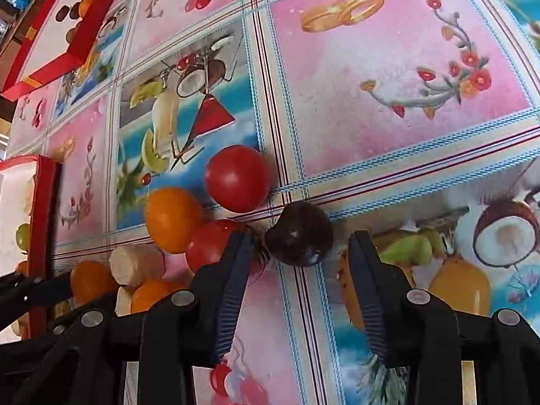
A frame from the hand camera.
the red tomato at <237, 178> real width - 3 cm
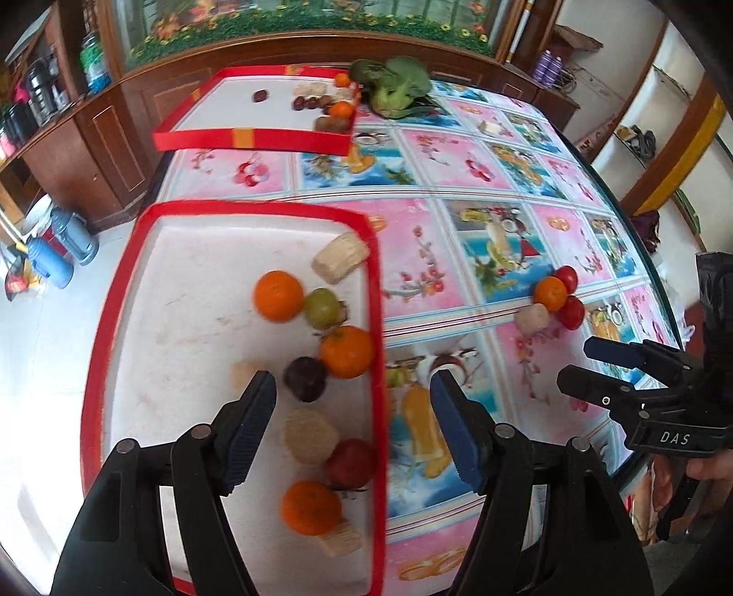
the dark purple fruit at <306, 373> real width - 3 cm
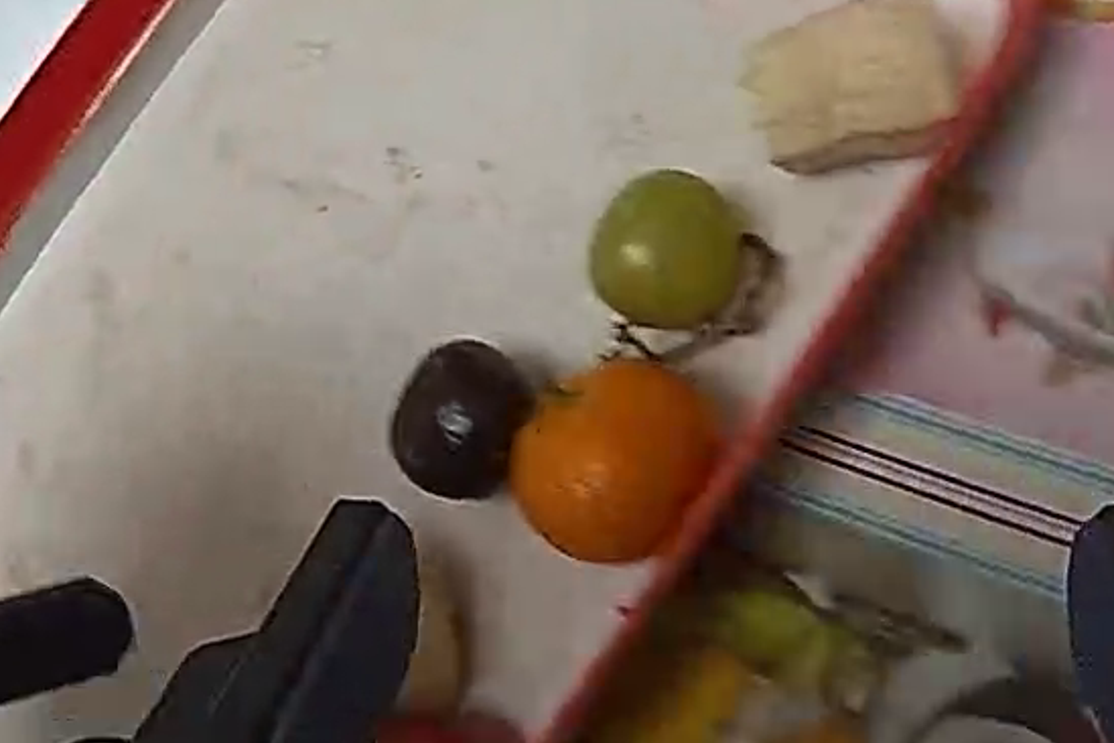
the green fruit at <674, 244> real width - 3 cm
